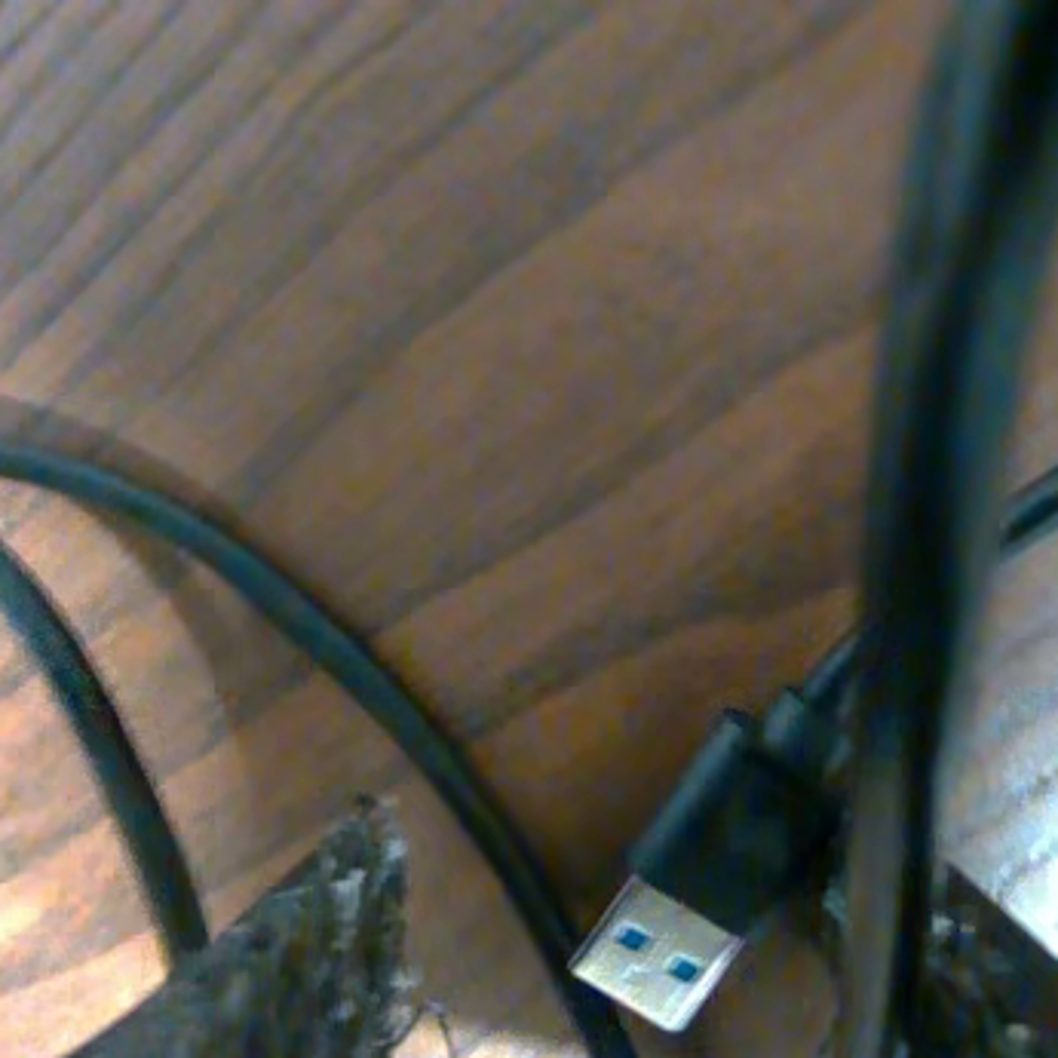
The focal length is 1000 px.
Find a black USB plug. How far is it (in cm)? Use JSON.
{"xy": [725, 857], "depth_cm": 9.4}
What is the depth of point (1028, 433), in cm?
9.1
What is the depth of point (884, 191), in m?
0.093
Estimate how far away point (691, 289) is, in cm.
9.8
